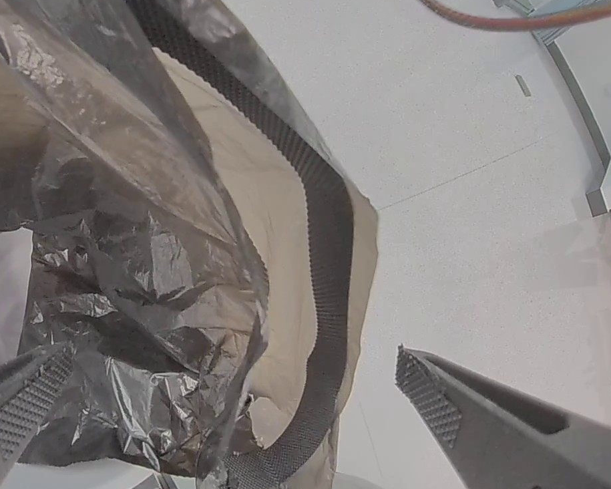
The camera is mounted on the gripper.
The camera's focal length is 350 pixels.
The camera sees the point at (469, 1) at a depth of 142.7 centimeters.
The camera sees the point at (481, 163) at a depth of 95.9 centimeters.
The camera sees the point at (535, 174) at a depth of 121.8 centimeters.
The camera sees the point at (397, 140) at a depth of 75.0 centimeters.
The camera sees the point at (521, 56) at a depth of 166.8 centimeters.
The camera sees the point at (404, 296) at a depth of 64.5 centimeters.
